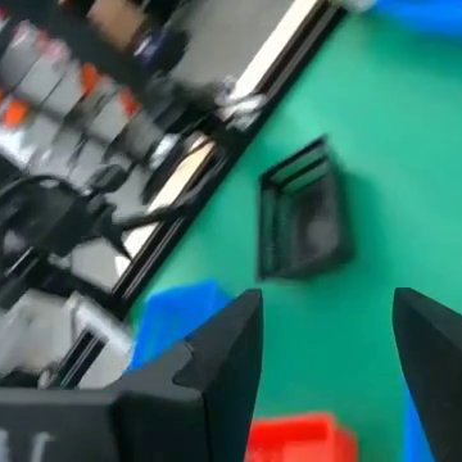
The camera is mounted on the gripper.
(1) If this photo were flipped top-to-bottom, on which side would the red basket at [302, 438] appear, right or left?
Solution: right
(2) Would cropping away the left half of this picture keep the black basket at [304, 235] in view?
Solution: yes
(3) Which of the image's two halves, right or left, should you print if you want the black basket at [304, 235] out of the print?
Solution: left
